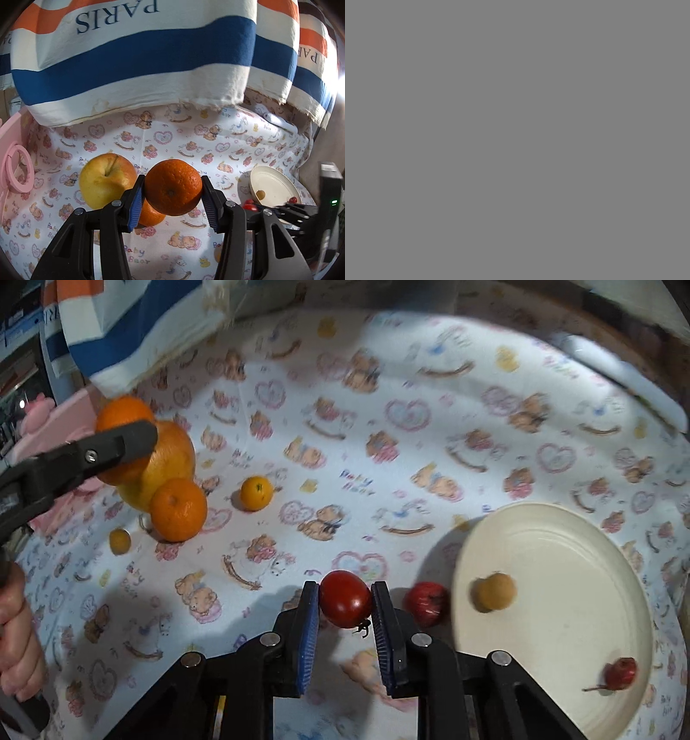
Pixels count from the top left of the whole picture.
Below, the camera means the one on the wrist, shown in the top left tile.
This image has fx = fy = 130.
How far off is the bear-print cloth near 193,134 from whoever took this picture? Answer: 25.4 centimetres
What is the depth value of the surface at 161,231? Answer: 16.3 centimetres
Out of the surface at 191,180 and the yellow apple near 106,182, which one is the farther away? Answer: the yellow apple near 106,182
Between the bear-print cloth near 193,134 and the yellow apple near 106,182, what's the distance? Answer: 18.0 centimetres
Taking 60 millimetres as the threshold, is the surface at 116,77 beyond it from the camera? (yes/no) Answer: yes
